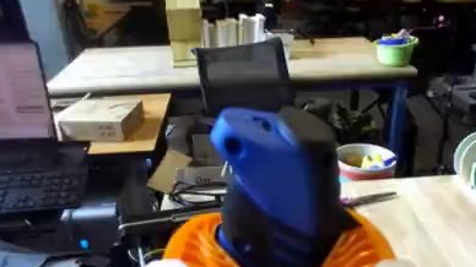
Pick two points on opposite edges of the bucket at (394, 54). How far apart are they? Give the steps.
Physical size ≈ 16.1 cm
Opposite edges: (376, 54), (412, 51)
Size in pixels = √((412 − 376)² + (54 − 51)²) = 36 px
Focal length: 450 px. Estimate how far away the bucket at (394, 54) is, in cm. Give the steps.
Depth = focal length × physical size / size in pixels = 450 × 16.1 / 36 = 201.3 cm
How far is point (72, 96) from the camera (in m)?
1.64
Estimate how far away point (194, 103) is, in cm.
184.4
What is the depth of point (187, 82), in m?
1.75
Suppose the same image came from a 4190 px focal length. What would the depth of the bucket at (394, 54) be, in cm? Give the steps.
Depth = focal length × physical size / size in pixels = 4190 × 16.1 / 36 = 1873.9 cm
